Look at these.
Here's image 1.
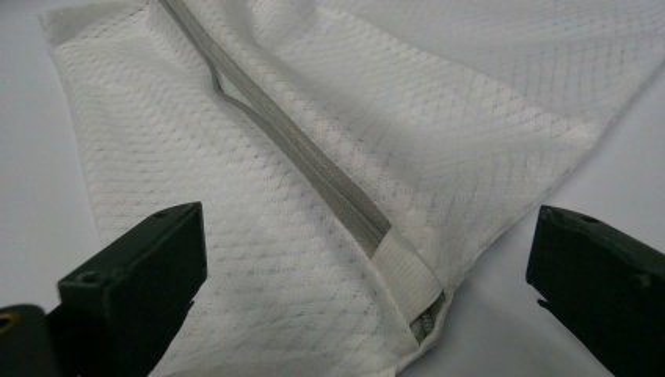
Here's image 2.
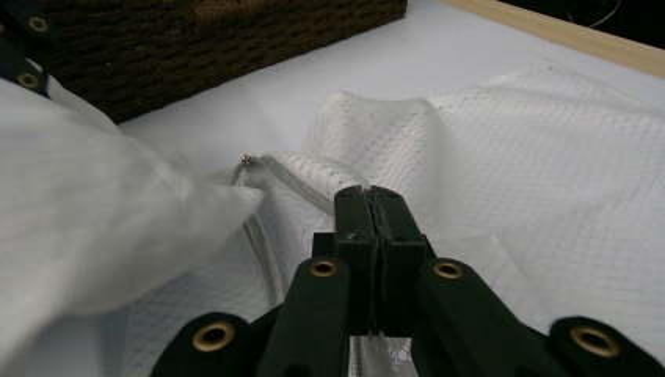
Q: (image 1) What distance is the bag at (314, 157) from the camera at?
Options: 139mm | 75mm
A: 139mm
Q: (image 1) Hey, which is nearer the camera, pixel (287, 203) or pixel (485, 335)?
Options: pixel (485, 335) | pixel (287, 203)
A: pixel (485, 335)
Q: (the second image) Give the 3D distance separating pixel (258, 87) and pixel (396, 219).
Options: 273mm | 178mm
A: 273mm
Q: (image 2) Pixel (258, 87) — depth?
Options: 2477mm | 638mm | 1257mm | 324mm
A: 324mm
